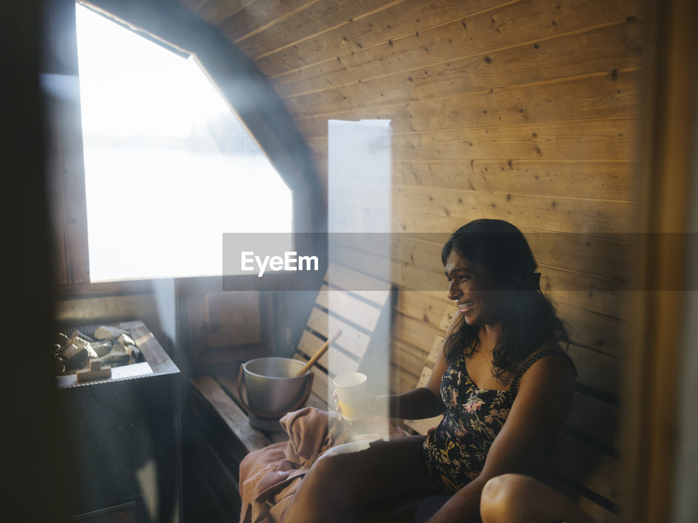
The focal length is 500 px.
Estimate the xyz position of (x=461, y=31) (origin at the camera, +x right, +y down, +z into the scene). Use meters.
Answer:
(0.26, -0.53, 1.16)

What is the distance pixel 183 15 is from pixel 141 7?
15 centimetres

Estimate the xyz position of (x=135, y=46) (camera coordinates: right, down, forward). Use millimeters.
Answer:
(-794, -799, 1849)

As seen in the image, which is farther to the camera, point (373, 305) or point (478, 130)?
point (373, 305)

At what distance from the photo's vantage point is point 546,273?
1.20m

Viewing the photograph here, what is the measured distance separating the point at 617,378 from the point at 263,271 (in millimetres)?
1596

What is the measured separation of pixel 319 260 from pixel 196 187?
63cm

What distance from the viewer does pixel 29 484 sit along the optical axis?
0.26m

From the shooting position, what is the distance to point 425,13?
121 centimetres

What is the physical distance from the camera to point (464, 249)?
1.02 meters

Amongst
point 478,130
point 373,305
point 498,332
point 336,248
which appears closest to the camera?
point 498,332

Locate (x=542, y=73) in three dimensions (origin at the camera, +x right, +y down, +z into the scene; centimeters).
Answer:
(40, -39, 105)

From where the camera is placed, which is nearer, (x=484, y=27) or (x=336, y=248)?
(x=484, y=27)

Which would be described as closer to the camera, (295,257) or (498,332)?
(498,332)

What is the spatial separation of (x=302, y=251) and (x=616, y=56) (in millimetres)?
1603

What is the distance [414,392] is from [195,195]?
1.31 meters

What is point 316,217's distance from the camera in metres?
2.28

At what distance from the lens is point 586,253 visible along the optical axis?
1.09 meters

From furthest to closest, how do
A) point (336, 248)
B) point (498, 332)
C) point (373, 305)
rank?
point (336, 248)
point (373, 305)
point (498, 332)

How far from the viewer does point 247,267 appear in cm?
227

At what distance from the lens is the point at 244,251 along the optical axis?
7.35 ft

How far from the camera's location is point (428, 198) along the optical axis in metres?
1.54

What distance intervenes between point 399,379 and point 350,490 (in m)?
0.68
